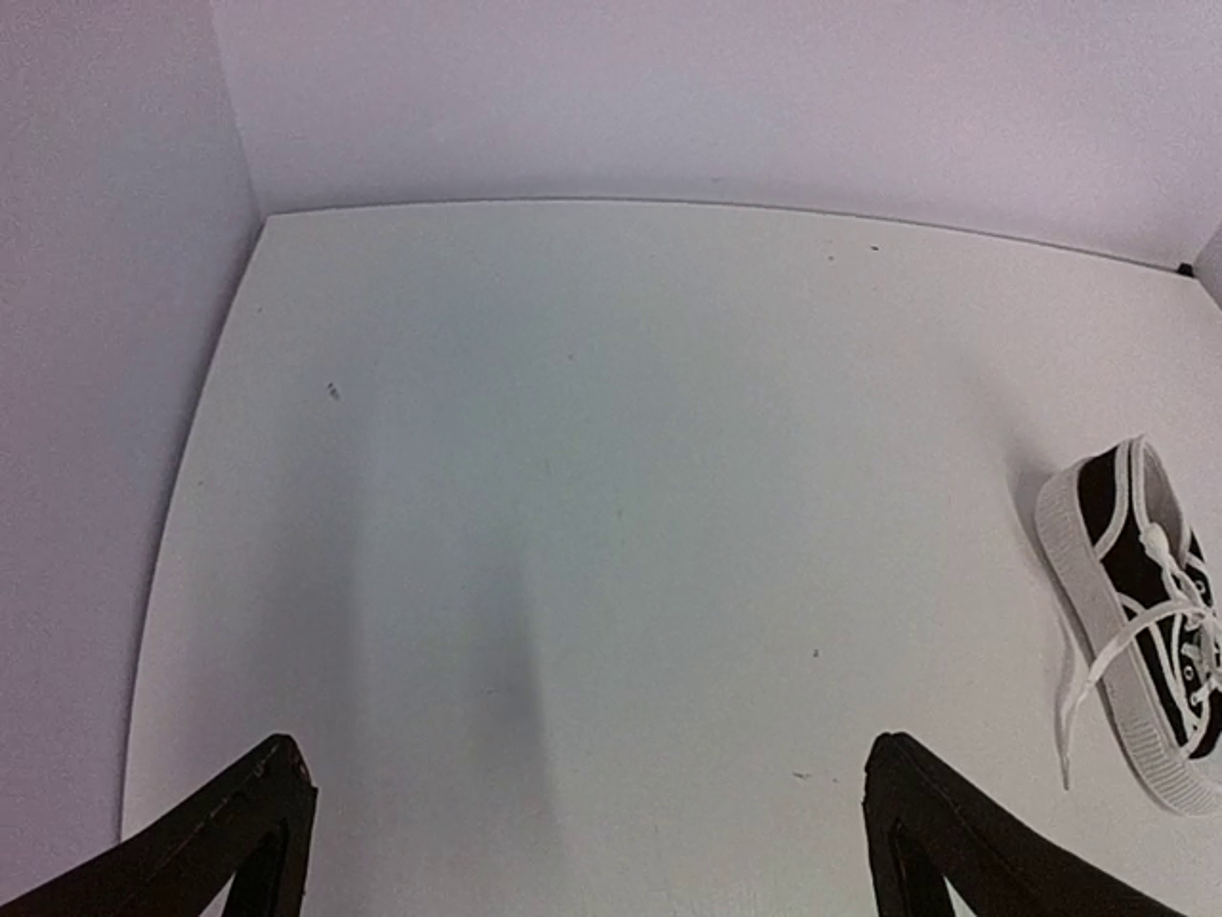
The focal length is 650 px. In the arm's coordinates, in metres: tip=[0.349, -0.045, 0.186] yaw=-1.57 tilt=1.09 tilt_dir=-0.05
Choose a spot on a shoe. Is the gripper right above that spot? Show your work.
Shoe: at (1121, 549)
Where the gripper would land: (547, 837)
Error right in the picture ~ 0.314 m
Error up in the picture ~ 0.111 m
Picture right, in the arm's axes = (cos(yaw), sin(yaw)) = (cos(-1.57), sin(-1.57)) = (0.001, -1.000)
Picture up, in the arm's axes = (-sin(yaw), cos(yaw)) = (1.000, 0.001)
Move = error right * picture right + error up * picture up = 0.314 * (0.001, -1.000) + 0.111 * (1.000, 0.001) = (0.111, -0.314) m
New position = tip + move = (0.349, -0.045) + (0.111, -0.314) = (0.460, -0.359) m
Length of the move = sqrt(0.111**2 + (-0.314)**2) = 0.333 m
Lined up (within 0.02 m)? 0.333 >= 0.02, so no
